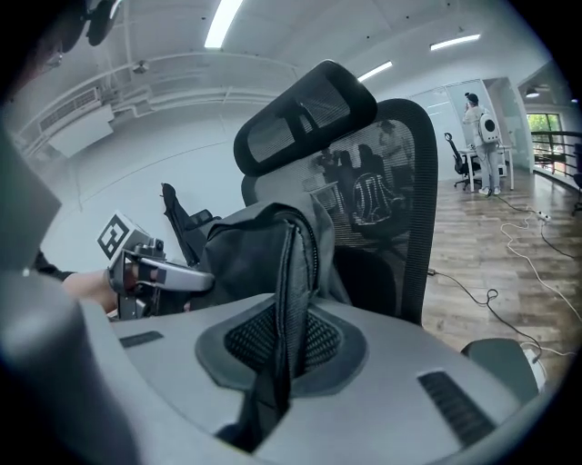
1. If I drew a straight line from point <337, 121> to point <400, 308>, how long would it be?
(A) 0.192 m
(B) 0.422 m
(B) 0.422 m
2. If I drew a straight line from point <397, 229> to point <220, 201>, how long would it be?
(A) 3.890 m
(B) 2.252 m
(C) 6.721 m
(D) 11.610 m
(B) 2.252 m
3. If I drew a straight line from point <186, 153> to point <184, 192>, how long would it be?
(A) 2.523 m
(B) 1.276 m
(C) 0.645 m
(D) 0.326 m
(C) 0.645 m
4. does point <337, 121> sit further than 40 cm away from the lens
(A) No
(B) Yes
(A) No
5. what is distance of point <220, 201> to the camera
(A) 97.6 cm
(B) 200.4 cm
(B) 200.4 cm
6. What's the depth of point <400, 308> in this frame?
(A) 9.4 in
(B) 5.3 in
(A) 9.4 in
